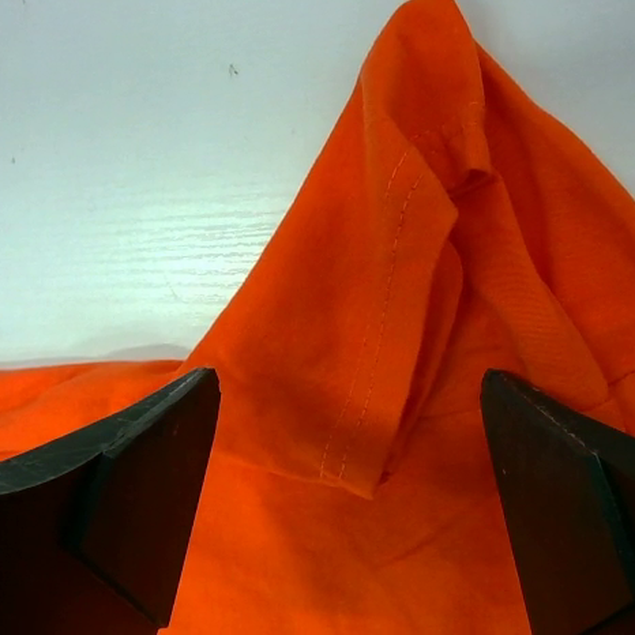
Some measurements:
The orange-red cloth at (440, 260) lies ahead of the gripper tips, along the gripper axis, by 3.1 centimeters.
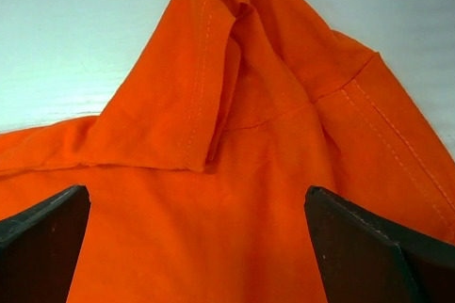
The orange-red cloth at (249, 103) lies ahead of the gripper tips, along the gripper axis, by 8.0 centimeters.
